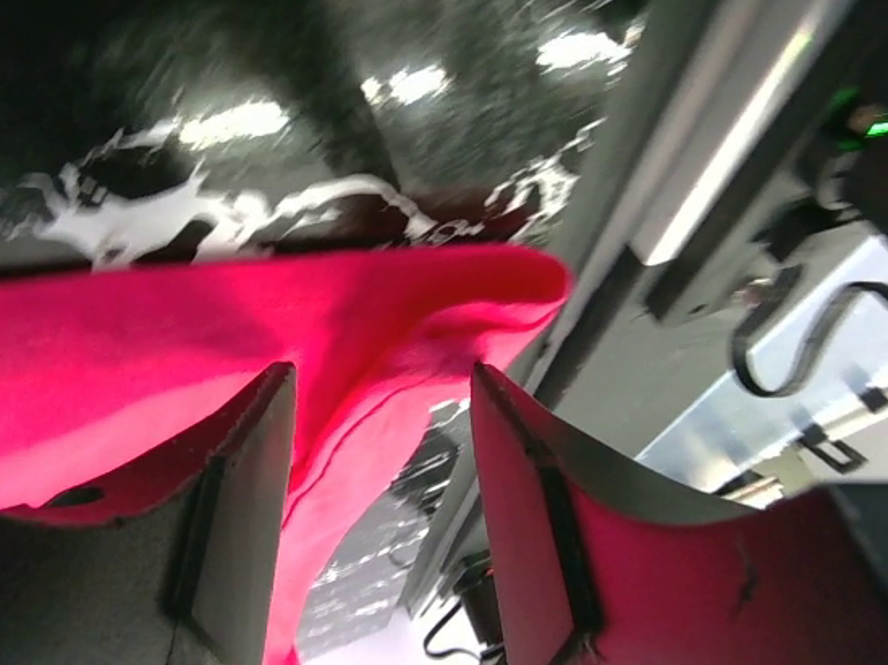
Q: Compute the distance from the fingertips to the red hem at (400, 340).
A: 15 millimeters.
